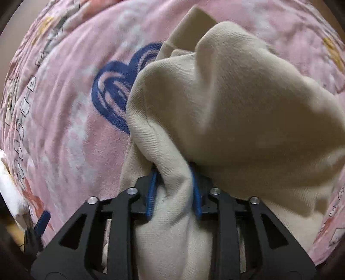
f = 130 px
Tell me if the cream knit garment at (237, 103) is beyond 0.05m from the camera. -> Yes.
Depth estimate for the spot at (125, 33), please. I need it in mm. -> 125mm.
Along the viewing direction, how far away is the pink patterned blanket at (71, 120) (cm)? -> 14.0cm.
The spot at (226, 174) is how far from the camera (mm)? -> 104mm.
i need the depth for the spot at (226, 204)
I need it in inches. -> 2.5in.
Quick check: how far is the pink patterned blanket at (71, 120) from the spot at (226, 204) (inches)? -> 7.5in.
